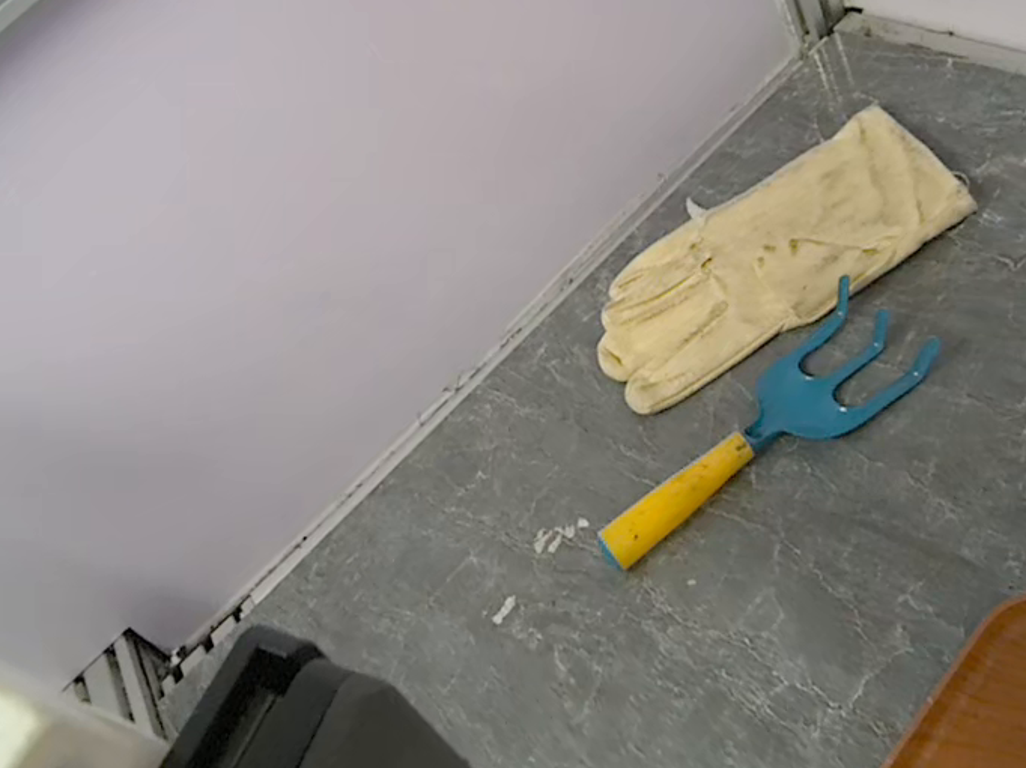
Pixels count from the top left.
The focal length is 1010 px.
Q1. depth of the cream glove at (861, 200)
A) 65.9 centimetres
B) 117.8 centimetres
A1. A

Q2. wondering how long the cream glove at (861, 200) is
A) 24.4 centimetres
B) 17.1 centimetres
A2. A

